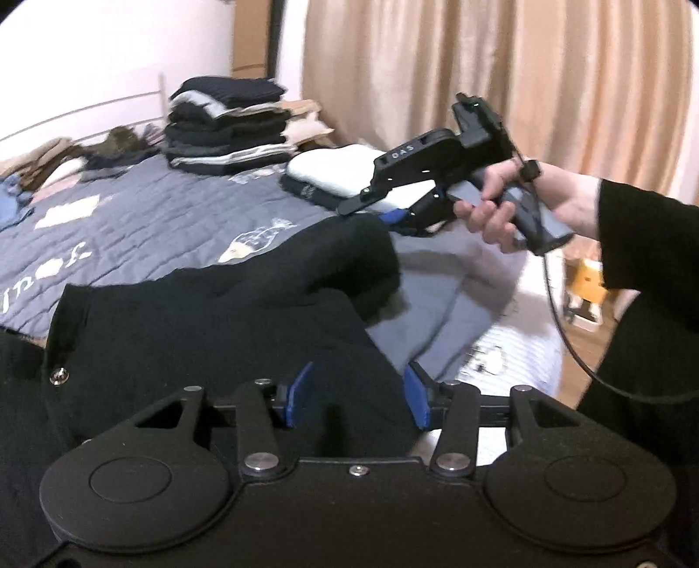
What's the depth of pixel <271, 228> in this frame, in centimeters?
47.0 centimeters

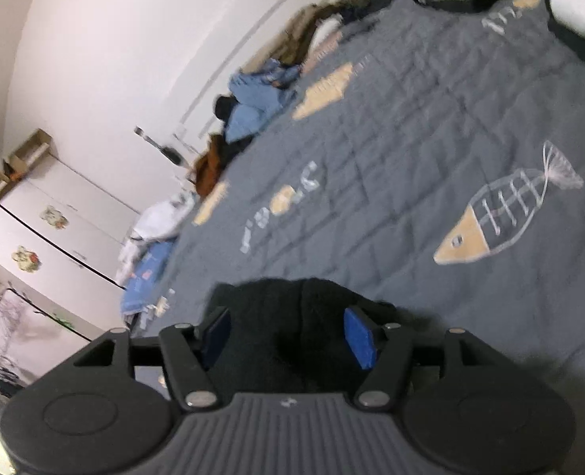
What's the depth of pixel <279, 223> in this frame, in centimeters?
46.4 centimeters

